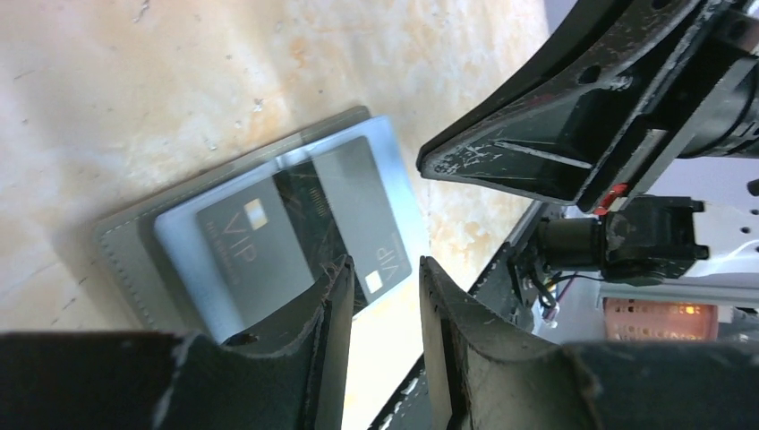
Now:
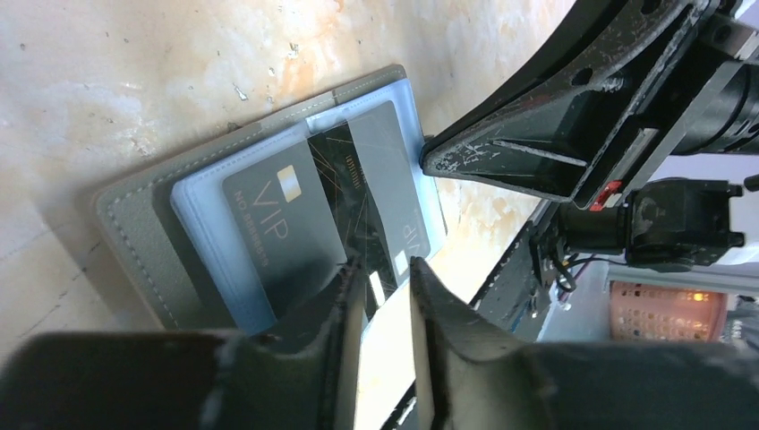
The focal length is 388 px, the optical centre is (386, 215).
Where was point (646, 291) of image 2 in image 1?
[639, 306]
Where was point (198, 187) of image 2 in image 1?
[170, 227]
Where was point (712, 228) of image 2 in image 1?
[679, 243]
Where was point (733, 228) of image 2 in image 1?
[698, 242]
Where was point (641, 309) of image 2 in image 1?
[635, 325]
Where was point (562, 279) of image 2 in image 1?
[543, 298]
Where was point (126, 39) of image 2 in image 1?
[110, 108]
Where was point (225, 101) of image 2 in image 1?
[197, 152]
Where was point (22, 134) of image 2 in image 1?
[23, 191]
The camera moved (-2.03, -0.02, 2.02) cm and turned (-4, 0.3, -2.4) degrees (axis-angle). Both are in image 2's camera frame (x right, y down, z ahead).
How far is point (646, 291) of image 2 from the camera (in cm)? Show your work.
Same point in image 1: (639, 306)
Lens distortion: small
Without the rotation = (639, 306) rotated by (4, -0.3, 2.4) degrees = (629, 288)
Shift in x = 629 - 646 = -17 px
Pixels from centre = 629 - 386 = 243 px
Depth = (focal length * move right - pixels from centre * move ahead) / shift = (388 * (-2.03) - 243 * 2.02) / (-17) = (-787.64 - 490.86) / (-17) = -1278.5 / (-17) = 75.2 cm
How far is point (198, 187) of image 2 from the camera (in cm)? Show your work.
Same point in image 1: (170, 227)
Lens distortion: small
Without the rotation = (170, 227) rotated by (4, -0.3, 2.4) degrees = (167, 191)
Shift in x = 167 - 198 = -31 px
Pixels from centre = 167 - 386 = -219 px
Depth = (focal length * move right - pixels from centre * move ahead) / shift = (388 * (-2.03) - (-219) * 2.02) / (-31) = (-787.64 - (-442.38)) / (-31) = -345.26 / (-31) = 11.1 cm
